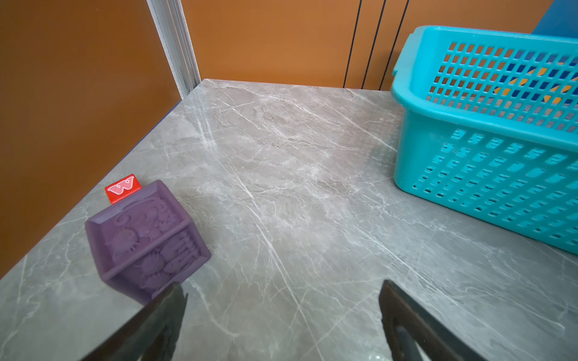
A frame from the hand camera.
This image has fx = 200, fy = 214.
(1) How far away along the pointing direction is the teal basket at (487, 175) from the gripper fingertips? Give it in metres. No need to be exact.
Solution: Approx. 0.08 m.
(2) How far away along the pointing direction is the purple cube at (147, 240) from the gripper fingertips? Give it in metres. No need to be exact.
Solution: Approx. 0.04 m.
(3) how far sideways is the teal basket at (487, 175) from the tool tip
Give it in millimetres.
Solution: Maybe 161 mm to the right.
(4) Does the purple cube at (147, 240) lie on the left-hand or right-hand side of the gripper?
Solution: That's left.
